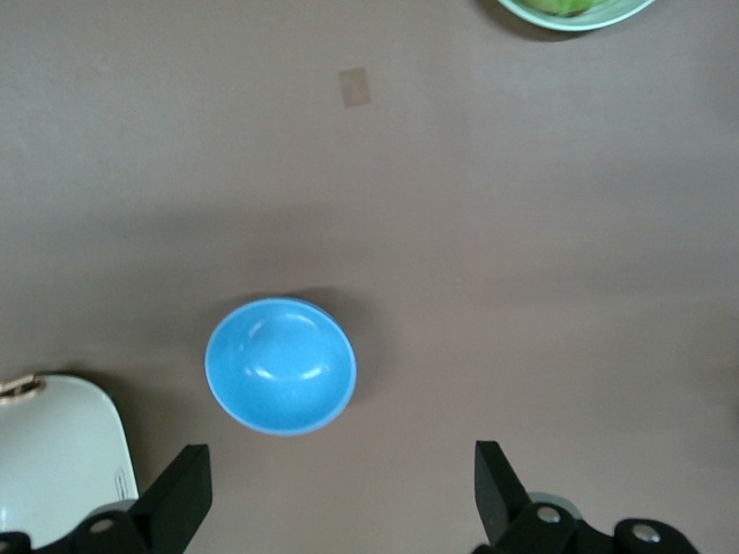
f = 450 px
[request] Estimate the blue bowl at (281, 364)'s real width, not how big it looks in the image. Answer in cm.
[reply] About 13.5 cm
